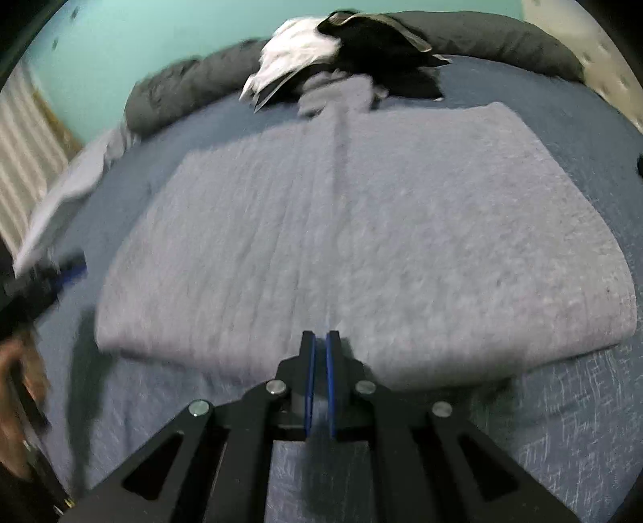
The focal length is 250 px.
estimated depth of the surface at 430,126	0.209 metres
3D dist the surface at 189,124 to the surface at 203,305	0.639 metres
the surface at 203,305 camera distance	0.150 metres
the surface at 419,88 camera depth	0.294 metres
